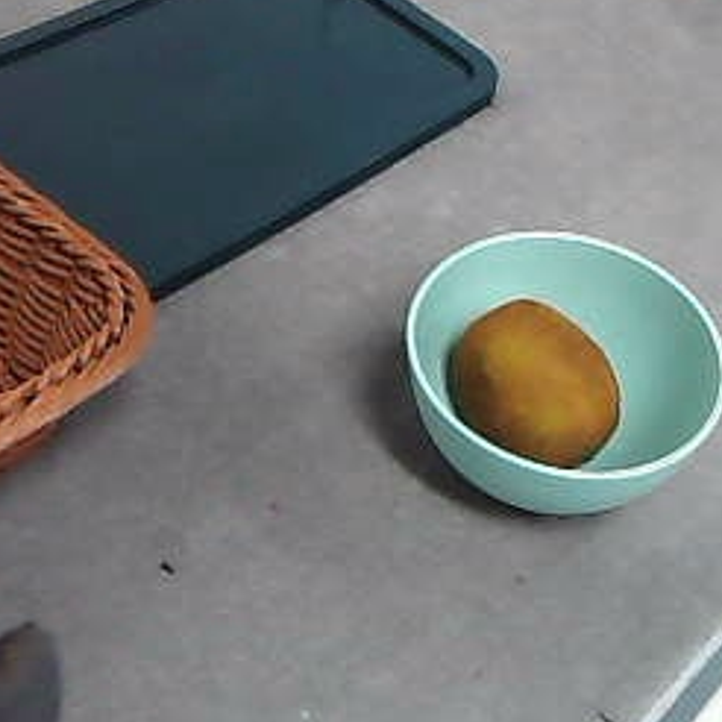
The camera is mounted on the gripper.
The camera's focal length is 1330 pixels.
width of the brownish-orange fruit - 66 mm
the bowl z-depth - 527 mm
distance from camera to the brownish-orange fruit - 486 mm
